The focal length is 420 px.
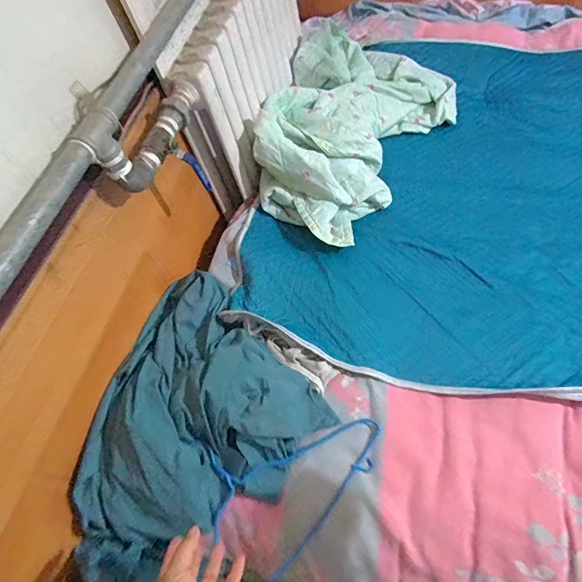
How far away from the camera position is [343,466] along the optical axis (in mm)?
655

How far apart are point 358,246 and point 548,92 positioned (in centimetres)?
72.1

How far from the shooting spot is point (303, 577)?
2.121 ft

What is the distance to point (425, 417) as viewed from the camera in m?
0.685

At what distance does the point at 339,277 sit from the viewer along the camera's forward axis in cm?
84.9

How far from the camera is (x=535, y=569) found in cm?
58.9

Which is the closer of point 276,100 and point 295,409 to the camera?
point 295,409

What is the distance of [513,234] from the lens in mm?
889

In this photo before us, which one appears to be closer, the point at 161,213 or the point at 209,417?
the point at 209,417

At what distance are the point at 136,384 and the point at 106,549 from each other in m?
0.256

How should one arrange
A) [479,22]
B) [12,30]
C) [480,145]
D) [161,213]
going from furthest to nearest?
[479,22] → [480,145] → [161,213] → [12,30]

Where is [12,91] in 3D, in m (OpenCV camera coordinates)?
(-0.372, -0.266, 0.558)

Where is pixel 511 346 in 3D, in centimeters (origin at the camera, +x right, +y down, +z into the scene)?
(39.1, 9.9, 73.3)

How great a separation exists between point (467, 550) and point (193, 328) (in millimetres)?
564

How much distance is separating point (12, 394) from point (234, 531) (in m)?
0.395

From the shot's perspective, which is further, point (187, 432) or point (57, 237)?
point (187, 432)

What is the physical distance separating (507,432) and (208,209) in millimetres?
759

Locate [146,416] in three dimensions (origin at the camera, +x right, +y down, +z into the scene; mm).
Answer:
(-226, 196, 651)

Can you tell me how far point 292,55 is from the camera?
1.229 meters

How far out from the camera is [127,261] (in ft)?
2.473

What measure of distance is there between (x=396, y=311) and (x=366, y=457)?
279mm

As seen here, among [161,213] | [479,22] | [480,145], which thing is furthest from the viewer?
[479,22]

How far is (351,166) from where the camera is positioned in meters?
0.925
